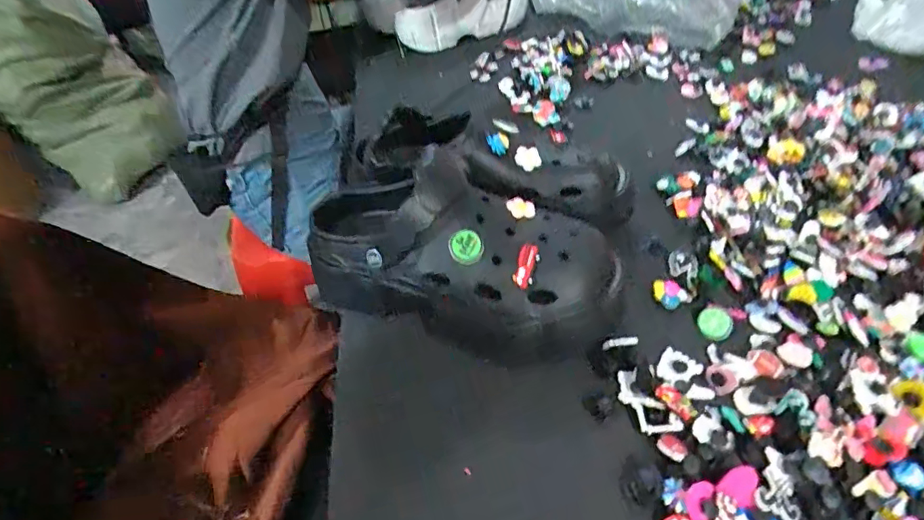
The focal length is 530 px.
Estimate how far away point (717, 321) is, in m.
0.436
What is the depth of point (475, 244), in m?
0.382
